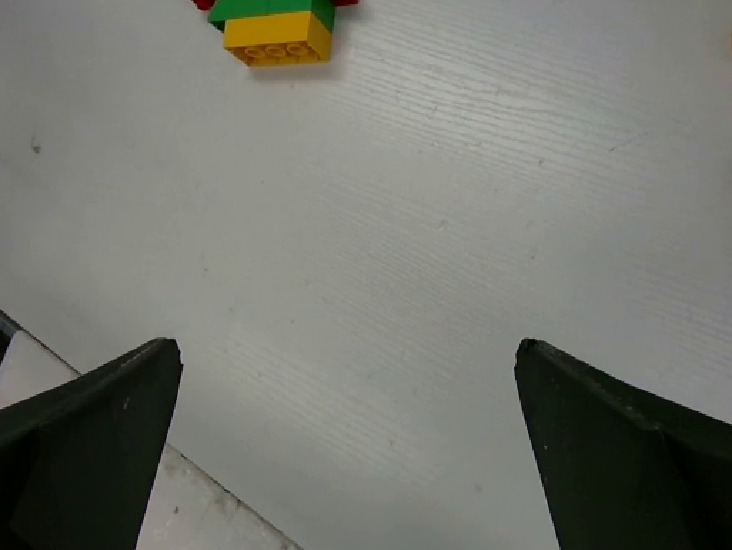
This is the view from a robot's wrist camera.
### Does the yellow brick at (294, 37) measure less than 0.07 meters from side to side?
Yes

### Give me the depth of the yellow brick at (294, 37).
34.4 centimeters

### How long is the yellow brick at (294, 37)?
6.9 centimeters

